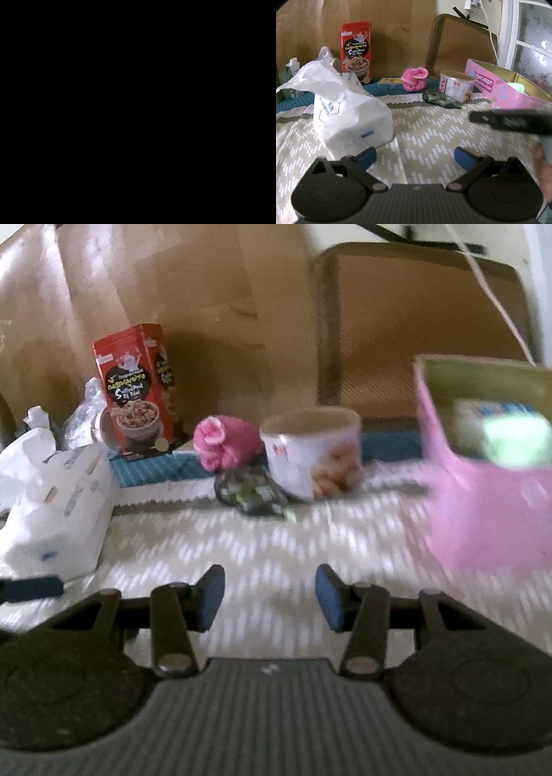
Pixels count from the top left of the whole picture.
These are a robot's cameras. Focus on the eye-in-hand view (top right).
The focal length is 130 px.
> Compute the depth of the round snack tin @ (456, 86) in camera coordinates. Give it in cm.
Roughly 25.5 cm from the viewpoint.
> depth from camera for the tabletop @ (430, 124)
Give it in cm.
Roughly 20.6 cm from the viewpoint.
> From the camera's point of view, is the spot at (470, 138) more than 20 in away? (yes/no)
no
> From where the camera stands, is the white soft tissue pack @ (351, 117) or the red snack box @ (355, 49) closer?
Looks like the white soft tissue pack.
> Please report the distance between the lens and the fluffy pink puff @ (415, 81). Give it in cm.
The fluffy pink puff @ (415, 81) sits about 28.1 cm away.
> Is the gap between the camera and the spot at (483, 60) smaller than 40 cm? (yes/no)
no
